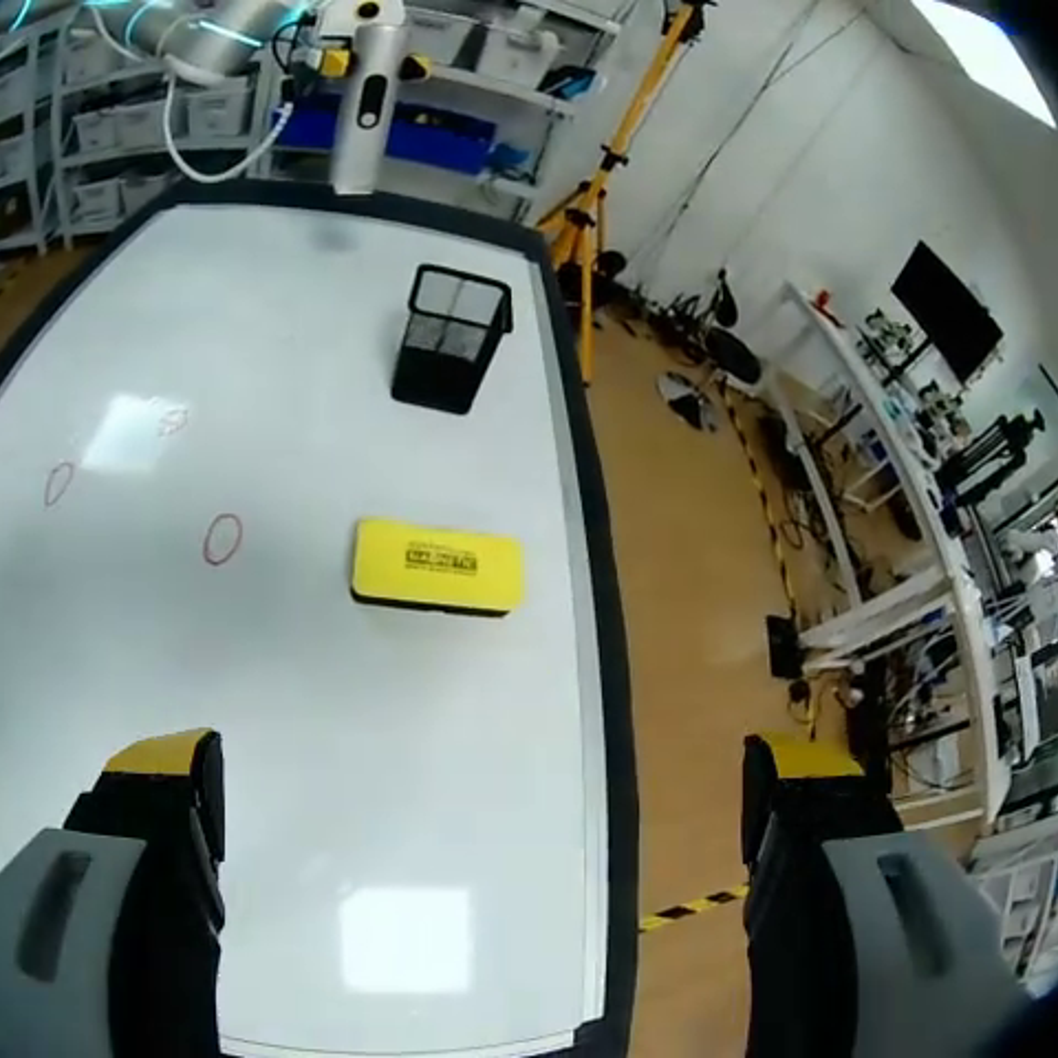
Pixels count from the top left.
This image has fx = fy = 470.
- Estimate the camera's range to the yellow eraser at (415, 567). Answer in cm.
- around 28.5 cm
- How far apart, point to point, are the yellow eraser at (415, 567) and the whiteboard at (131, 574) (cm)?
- around 19.7 cm
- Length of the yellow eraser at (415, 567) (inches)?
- around 4.2 in
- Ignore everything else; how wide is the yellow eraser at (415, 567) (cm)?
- around 5.3 cm
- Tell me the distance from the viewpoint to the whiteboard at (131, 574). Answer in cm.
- around 24.4 cm
